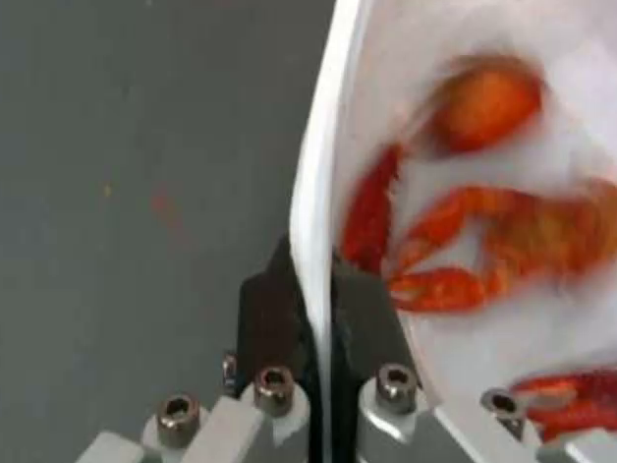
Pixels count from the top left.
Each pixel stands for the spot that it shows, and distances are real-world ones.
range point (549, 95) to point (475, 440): 17.1 centimeters
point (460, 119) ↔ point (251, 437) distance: 16.0 centimeters
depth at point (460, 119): 20.5 centimeters
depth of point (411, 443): 8.5 centimeters
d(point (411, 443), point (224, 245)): 12.7 centimeters
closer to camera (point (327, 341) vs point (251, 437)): Point (251, 437)
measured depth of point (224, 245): 19.7 centimeters
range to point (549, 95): 21.3 centimeters
